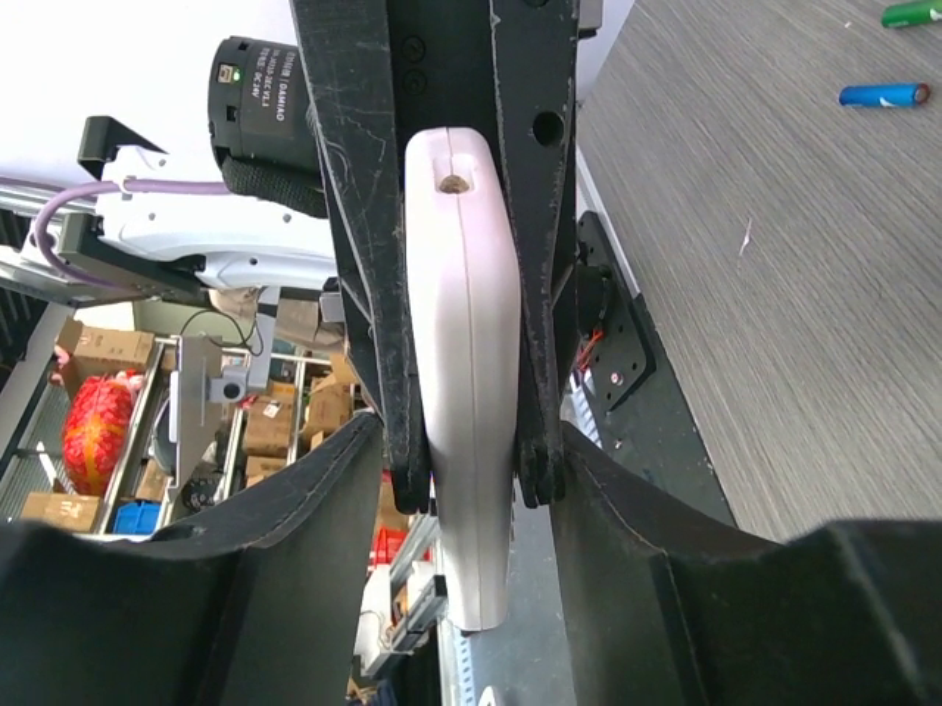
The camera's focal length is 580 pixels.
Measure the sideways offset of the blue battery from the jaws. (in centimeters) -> 20.4 centimeters right
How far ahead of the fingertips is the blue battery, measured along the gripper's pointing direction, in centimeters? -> approx. 19.5 centimeters
